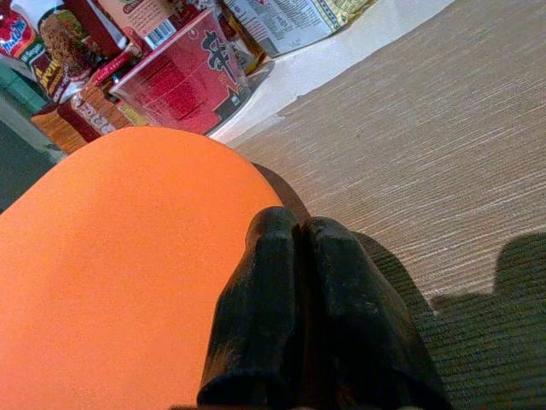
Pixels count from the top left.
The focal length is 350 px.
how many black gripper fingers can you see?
There are two black gripper fingers in view.
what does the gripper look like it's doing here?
It seems to be reaching for or handling the flat-looking orange item with a rounded edge.
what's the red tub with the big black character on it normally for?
holding instant noodles
How far from the camera would you say the plate near <112, 257> is (cm)?
13.9 cm
